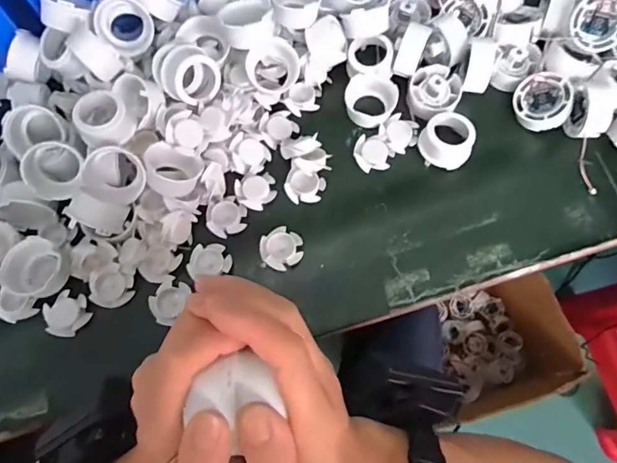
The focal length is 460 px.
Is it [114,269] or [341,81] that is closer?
[114,269]

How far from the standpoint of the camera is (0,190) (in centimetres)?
44.1

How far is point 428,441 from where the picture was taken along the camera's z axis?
29.3 centimetres

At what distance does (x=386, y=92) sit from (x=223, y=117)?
183 mm

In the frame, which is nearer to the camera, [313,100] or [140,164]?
[140,164]

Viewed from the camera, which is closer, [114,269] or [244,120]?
[114,269]

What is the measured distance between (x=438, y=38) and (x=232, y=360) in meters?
0.418

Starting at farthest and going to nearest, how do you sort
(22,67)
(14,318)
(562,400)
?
(562,400) > (22,67) > (14,318)

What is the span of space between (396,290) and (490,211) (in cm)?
17.5

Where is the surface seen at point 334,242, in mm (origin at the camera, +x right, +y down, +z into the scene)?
(26, 11, 461)

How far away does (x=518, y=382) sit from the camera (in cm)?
102.9

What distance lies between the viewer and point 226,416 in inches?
8.09

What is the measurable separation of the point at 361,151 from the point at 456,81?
12.8cm

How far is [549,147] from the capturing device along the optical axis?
500mm

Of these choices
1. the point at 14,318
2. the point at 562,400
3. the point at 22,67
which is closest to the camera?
the point at 14,318

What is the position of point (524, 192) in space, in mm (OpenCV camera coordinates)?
(249, -45, 530)

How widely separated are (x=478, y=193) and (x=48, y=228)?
46.1 centimetres

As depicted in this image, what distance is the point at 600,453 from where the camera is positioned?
1029 millimetres

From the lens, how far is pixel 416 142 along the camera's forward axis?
1.582ft

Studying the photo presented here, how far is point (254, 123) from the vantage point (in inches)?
19.27

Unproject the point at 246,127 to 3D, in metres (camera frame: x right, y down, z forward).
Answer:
(-0.065, -0.110, 0.487)

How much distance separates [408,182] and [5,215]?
0.393m

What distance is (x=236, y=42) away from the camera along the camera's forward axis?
452mm
